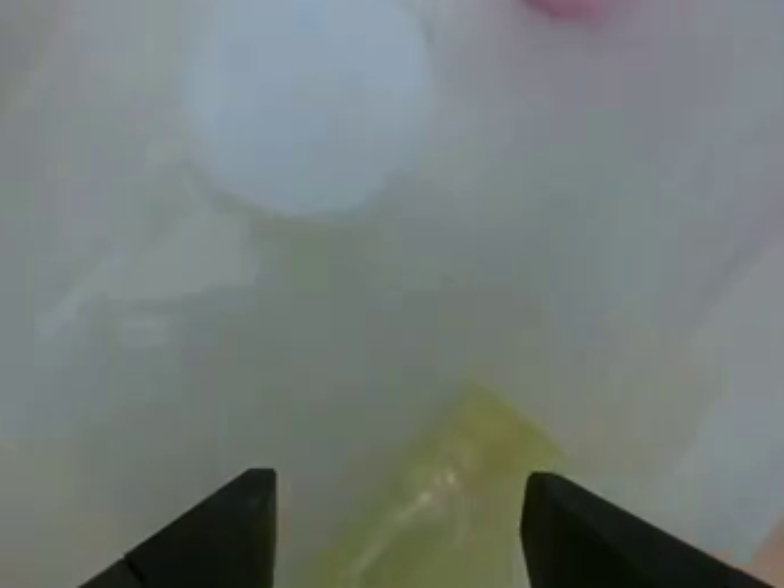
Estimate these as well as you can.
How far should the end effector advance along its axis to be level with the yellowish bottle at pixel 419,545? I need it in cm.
Along the tool axis, the yellowish bottle at pixel 419,545 sits beyond the tool tip by 3 cm.

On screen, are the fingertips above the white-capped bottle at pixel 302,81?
No.

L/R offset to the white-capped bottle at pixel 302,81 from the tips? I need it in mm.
Measured sideways from the fingers, the position of the white-capped bottle at pixel 302,81 is 16 mm to the left.

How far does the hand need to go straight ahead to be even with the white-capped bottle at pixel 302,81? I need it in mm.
Along the tool axis, the white-capped bottle at pixel 302,81 sits beyond the tool tip by 46 mm.

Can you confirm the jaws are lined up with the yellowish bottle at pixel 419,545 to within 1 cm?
No

